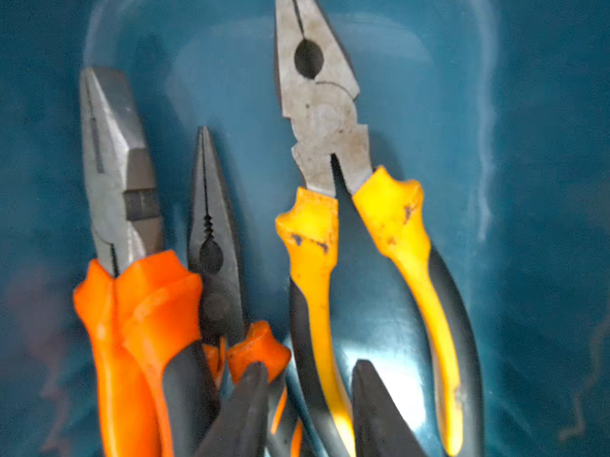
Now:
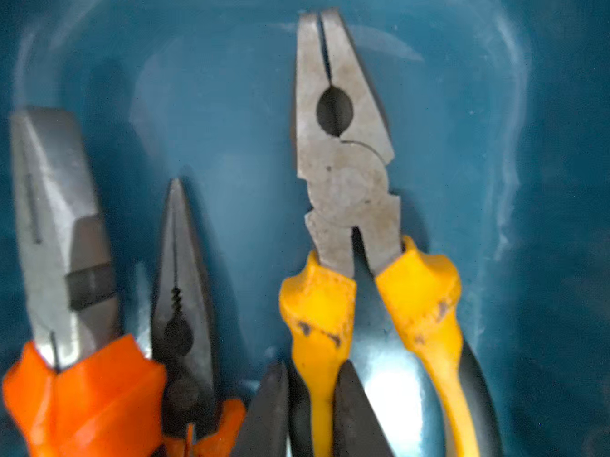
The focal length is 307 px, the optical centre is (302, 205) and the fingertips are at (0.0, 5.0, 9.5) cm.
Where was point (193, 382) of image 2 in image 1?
[224, 296]
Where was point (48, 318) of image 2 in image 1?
[109, 233]
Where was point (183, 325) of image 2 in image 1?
[214, 247]
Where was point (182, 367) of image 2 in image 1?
[214, 284]
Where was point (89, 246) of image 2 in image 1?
[140, 172]
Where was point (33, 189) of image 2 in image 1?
[97, 129]
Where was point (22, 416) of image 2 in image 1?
[89, 318]
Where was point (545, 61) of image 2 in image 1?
[508, 9]
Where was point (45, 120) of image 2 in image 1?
[106, 75]
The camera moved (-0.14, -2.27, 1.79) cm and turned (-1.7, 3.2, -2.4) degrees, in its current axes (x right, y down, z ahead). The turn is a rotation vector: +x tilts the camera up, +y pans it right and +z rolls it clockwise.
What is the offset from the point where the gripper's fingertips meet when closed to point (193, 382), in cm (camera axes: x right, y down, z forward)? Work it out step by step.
Same point in image 1: (224, 296)
Lens distortion: small
With the camera's turn undone = (224, 296) rotated by (1.7, -3.2, 2.4) degrees = (203, 284)
Disparity in y = 284 - 382 = -98 px
Pixels from centre = 284 - 205 = 79 px
Depth = (focal length * move down - pixels from centre * move ahead) / disparity = (307 * (-2.27) - 79 * 1.79) / (-98) = (-696.89 - 141.41) / (-98) = -838.3 / (-98) = 8.6 cm
Right of the camera ≈ -3.1 cm
Down from the camera ≈ 4.6 cm
Offset = (right, down, depth) - fingertips = (-3.1, 4.6, 8.6) - (0.0, 5.0, 9.5) = (-3.1, -0.4, -0.9) cm
Between the fingers? maybe
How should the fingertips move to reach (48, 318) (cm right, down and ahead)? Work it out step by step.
Same point in image 1: (109, 233)
Lens distortion: small
With the camera's turn undone = (109, 233) rotated by (1.7, -3.2, 2.4) degrees = (84, 216)
Disparity in y = 216 - 318 = -102 px
Pixels from centre = 216 - 205 = 11 px
Depth = (focal length * move down - pixels from centre * move ahead) / disparity = (307 * (-2.27) - 11 * 1.79) / (-102) = (-696.89 - 19.69) / (-102) = -716.58 / (-102) = 7.0 cm
Right of the camera ≈ -5.8 cm
Down from the camera ≈ 2.4 cm
Offset = (right, down, depth) - fingertips = (-5.8, 2.4, 7.0) - (0.0, 5.0, 9.5) = (-5.8, -2.6, -2.5) cm
Between the fingers? no
